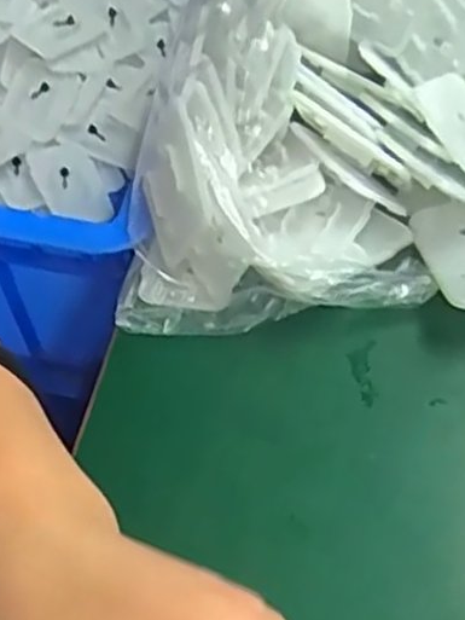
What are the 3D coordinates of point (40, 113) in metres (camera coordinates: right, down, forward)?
(-0.135, -0.134, 0.615)

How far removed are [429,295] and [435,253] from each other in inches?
1.05

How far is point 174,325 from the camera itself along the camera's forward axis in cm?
36.7

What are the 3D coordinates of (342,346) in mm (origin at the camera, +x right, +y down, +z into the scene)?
(50, 17, 353)

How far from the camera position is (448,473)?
311 mm

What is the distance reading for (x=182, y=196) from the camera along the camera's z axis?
1.210ft

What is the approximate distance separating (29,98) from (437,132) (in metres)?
0.339

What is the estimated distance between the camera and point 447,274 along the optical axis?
35.8cm

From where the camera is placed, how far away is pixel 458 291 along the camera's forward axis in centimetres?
34.7

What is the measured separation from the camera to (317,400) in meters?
0.339

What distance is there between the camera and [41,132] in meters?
0.610

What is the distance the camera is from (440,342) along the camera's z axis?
0.350 m

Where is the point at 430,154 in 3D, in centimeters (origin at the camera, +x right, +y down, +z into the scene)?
(9.1, -6.8, 37.6)

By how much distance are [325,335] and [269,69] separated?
12.1 cm

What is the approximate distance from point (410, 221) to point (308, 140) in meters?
0.062

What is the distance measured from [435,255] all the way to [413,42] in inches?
4.67

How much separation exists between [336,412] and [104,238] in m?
0.138

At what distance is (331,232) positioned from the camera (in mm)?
369
